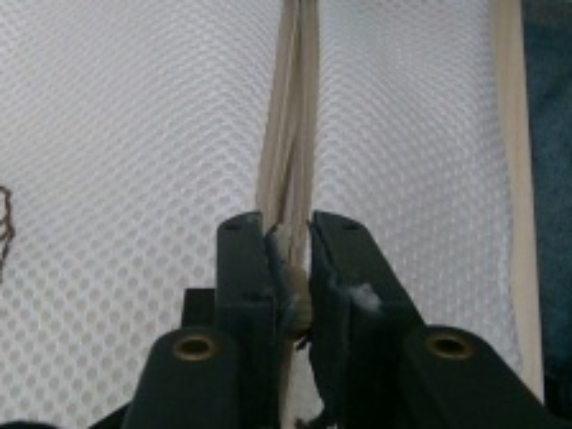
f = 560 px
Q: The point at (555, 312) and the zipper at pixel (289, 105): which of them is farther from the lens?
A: The point at (555, 312)
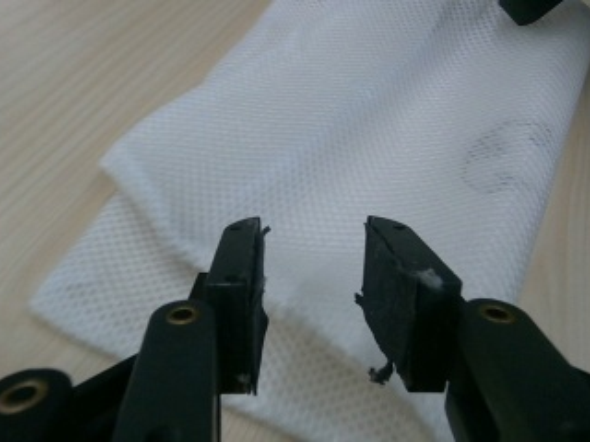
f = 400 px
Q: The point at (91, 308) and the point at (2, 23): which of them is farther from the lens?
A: The point at (2, 23)
